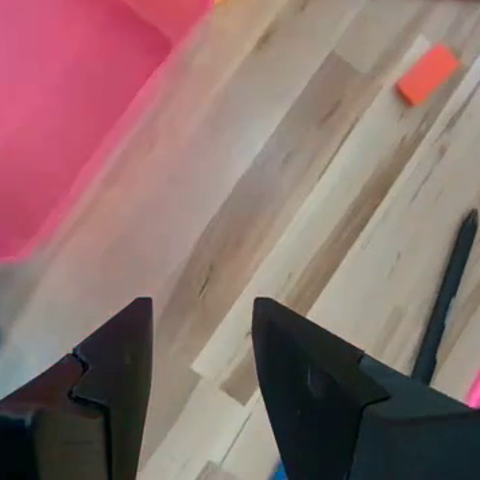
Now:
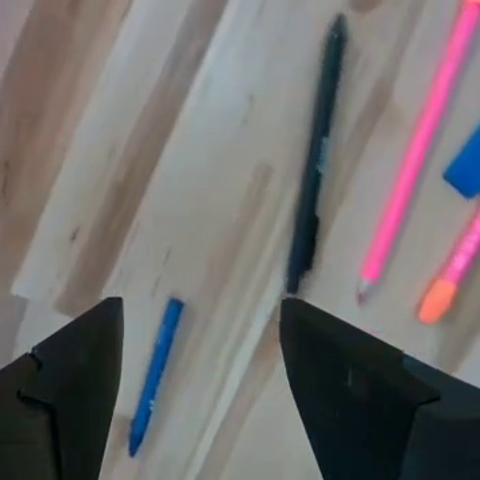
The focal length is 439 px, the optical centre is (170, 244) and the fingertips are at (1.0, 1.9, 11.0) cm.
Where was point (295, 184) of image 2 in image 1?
[421, 328]
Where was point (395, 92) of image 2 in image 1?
out of view
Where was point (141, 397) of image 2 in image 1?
[272, 476]
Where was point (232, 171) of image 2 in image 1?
[375, 308]
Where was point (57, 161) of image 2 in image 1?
[248, 273]
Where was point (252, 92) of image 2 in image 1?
[400, 252]
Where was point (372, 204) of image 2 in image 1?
[476, 355]
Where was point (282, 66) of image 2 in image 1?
[425, 237]
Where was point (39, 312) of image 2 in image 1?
[208, 388]
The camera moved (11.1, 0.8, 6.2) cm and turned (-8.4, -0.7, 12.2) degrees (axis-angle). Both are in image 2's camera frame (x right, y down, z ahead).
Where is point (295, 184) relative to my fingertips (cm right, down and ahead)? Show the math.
In image 1: (421, 328)
Lens distortion: small
With the camera's turn undone = (421, 328) rotated by (8.4, 0.7, -12.2) degrees = (431, 208)
Shift in x = 431 - 295 = 136 px
Pixels from centre = 431 - 170 = 261 px
Depth = (focal length * move right - pixels from centre * move ahead) / shift = (439 * 11.1 - 261 * 6.2) / 136 = (4872.9 - 1618.2) / 136 = 3254.7 / 136 = 23.9 cm
Right of the camera = (x - centre x) * depth / focal length = (295 - 170) * 23.9 / 439 = 6.8 cm
Down from the camera = (y - centre y) * depth / focal length = (184 - 244) * 23.9 / 439 = -3.3 cm
From the fingertips = (right, down, depth) - fingertips = (6.8, -3.3, 23.9) - (1.0, 1.9, 11.0) = (5.8, -5.2, 12.9) cm
Would the fingertips close on that exact spot? no
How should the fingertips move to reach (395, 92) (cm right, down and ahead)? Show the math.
In image 1: out of view, so can't triangulate
Estimated depth: about 23.1 cm
Right of the camera: about 12.0 cm
Down from the camera: about -8.1 cm
From the fingertips = (right, down, depth) - fingertips = (12.0, -8.1, 23.1) - (1.0, 1.9, 11.0) = (11.0, -10.0, 12.1) cm
Would the fingertips close on that exact spot? no
